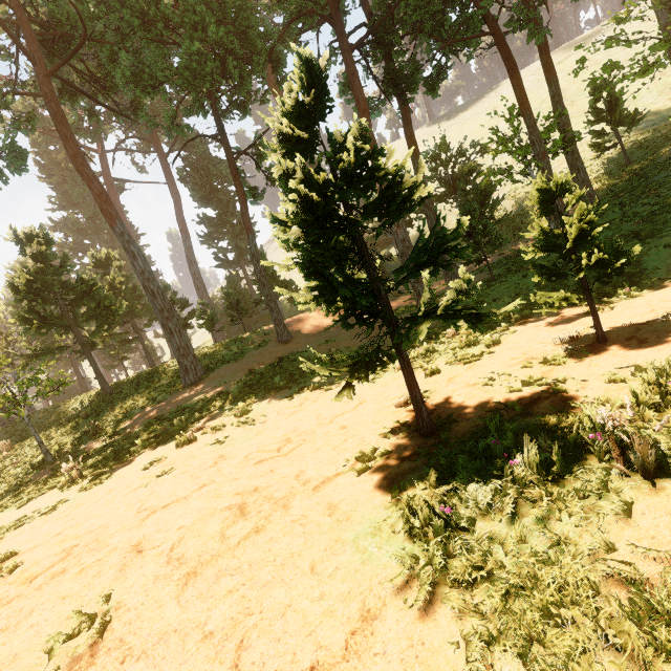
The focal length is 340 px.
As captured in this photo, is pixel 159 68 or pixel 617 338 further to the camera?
pixel 159 68

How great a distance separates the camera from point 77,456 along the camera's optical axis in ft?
46.6

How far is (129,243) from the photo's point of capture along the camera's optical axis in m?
17.1

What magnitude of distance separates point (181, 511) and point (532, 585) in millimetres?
5083

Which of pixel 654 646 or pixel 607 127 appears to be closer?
pixel 654 646

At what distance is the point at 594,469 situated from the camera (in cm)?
363

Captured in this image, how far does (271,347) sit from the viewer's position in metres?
18.9

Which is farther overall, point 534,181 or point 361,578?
point 534,181

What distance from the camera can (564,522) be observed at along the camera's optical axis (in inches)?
127

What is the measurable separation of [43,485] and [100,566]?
1073 cm

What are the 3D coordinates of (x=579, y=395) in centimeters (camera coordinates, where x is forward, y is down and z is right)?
(532, 96, 386)

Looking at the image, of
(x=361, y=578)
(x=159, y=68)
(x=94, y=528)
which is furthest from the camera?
(x=159, y=68)

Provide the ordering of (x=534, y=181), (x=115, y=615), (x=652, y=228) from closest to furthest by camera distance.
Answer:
(x=115, y=615), (x=534, y=181), (x=652, y=228)

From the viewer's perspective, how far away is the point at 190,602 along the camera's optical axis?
378cm

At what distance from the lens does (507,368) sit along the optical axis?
7543 millimetres

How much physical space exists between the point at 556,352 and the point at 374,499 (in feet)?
18.0

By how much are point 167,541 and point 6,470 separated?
1818cm

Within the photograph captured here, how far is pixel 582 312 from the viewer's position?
9625mm

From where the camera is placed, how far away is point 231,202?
37500 millimetres

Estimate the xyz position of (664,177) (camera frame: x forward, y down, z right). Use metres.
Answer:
(15.75, -7.41, 15.43)

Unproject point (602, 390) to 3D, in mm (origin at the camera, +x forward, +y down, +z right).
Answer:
(5211, 855, 4144)

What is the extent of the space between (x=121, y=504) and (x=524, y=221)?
30171mm

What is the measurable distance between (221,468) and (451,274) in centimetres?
1758
